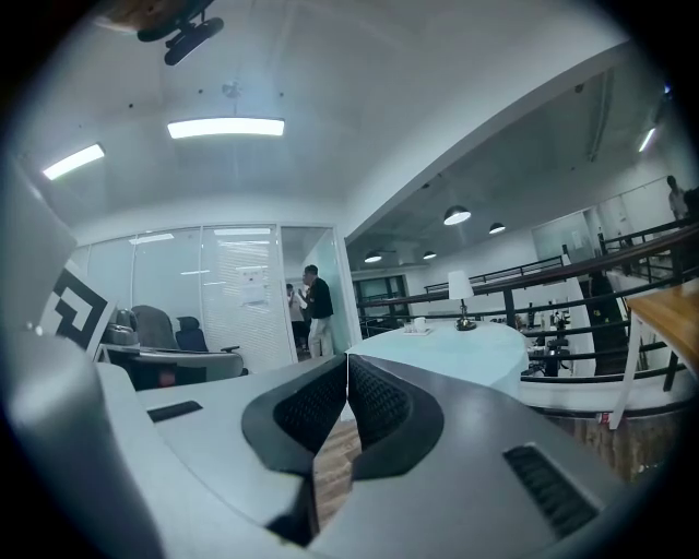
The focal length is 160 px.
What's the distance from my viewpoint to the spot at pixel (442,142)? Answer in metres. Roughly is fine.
1.08 metres.
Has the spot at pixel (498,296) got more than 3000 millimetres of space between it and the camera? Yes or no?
Yes.
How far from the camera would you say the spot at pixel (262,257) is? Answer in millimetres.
2101 millimetres.
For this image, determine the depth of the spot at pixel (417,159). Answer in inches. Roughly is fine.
53 inches.
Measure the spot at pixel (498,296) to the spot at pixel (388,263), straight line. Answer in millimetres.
4083 millimetres.
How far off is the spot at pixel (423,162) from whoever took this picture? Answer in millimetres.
1307 millimetres.
